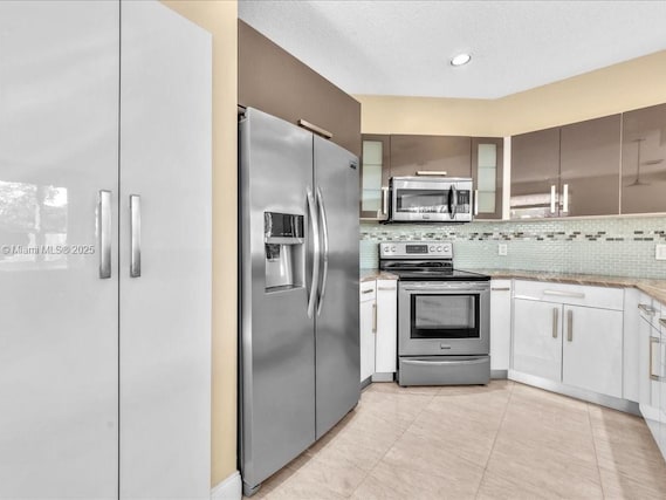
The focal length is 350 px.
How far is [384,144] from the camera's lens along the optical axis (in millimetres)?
3230

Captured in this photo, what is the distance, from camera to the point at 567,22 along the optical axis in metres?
2.33

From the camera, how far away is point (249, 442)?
1.53m

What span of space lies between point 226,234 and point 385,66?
2.15m

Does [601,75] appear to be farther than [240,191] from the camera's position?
Yes

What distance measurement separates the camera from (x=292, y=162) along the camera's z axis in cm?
171

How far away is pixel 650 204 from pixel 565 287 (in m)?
0.78

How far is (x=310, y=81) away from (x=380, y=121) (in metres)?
1.50

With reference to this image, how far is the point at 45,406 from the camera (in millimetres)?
906

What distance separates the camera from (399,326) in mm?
2854

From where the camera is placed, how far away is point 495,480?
1.72 metres

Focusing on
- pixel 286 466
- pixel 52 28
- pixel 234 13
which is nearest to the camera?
pixel 52 28

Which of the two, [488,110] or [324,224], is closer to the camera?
[324,224]

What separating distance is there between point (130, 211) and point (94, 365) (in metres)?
0.47

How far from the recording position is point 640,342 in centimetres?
227

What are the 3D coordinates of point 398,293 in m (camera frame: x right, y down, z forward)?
(0.53, 0.35, 2.86)

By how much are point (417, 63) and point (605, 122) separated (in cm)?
147

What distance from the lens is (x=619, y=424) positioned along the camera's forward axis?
2.28 metres

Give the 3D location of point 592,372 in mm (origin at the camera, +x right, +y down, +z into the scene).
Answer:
(1812, 858, 2525)

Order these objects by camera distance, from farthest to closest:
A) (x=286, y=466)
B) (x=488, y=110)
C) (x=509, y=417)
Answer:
(x=488, y=110) → (x=509, y=417) → (x=286, y=466)

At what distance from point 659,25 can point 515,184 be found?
129 centimetres

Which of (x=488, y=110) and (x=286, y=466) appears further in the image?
(x=488, y=110)

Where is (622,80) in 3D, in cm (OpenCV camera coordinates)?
(228, -134, 287)
